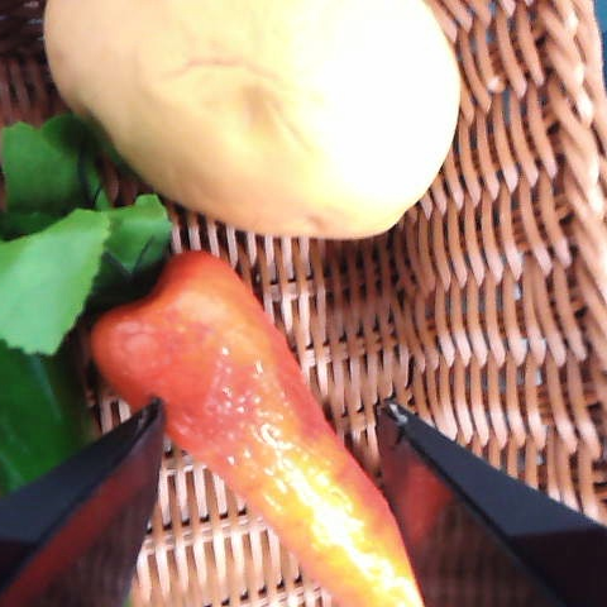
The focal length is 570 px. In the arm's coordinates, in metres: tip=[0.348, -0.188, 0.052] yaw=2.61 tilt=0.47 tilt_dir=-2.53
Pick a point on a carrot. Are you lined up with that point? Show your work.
Carrot: pixel (252, 419)
Where the gripper would land: (247, 405)
Offset right in the picture ~ -0.005 m
Offset up in the picture ~ 0.001 m
Picture right, in the arm's axes = (cos(yaw), sin(yaw)) = (cos(2.61), sin(2.61)) = (-0.862, 0.507)
Picture up, in the arm's axes = (-sin(yaw), cos(yaw)) = (-0.507, -0.862)
Move = offset right * picture right + offset up * picture up = -0.005 * (-0.862, 0.507) + 0.001 * (-0.507, -0.862) = (0.004, -0.003) m
Target = tip + move = (0.348, -0.188) + (0.004, -0.003) = (0.352, -0.191) m
Length of the move = sqrt(0.004**2 + (-0.003)**2) = 0.005 m
Lined up (within 0.02 m)? 0.005 < 0.02, so yes
